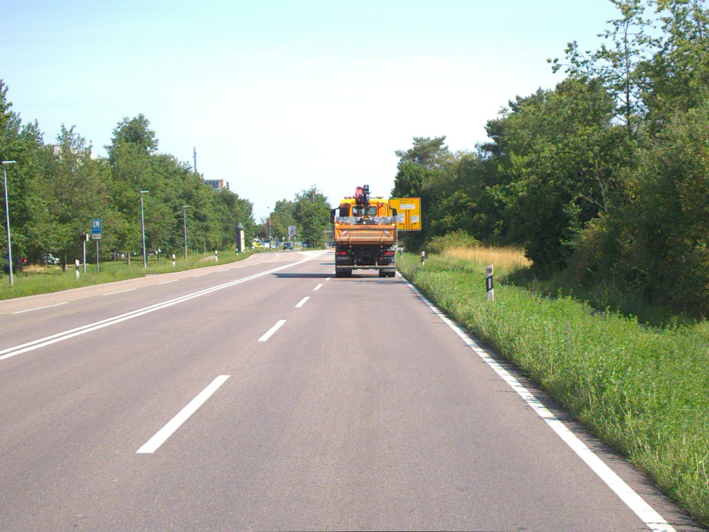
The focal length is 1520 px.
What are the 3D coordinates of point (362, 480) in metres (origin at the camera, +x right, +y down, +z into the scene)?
(0.05, 1.35, 9.65)

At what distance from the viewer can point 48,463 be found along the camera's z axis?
10394 millimetres

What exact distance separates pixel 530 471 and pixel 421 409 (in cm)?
354

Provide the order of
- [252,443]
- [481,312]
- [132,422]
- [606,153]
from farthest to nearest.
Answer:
[606,153]
[481,312]
[132,422]
[252,443]

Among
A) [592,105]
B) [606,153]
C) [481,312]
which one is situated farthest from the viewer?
[592,105]

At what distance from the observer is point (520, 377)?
54.7 feet

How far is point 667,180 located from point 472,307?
22.1 ft

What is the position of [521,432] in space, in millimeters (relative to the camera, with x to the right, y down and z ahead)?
(1328, 1310, 12063)

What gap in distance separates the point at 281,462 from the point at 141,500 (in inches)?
65.7

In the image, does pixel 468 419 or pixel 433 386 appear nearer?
pixel 468 419

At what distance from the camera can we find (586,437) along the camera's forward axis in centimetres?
1168

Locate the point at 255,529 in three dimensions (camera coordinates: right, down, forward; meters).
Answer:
(-0.52, 1.38, 8.02)

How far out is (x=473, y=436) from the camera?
1171 centimetres

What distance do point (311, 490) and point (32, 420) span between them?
13.7 ft

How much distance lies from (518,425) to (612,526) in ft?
14.2

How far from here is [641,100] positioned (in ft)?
175

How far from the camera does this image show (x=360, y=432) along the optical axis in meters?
12.0

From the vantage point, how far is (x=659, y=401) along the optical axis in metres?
11.0

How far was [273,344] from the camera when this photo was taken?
861 inches

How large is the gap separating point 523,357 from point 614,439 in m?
7.05

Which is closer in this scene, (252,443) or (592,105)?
(252,443)

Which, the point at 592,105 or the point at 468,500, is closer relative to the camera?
the point at 468,500

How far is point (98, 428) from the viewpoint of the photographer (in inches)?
485
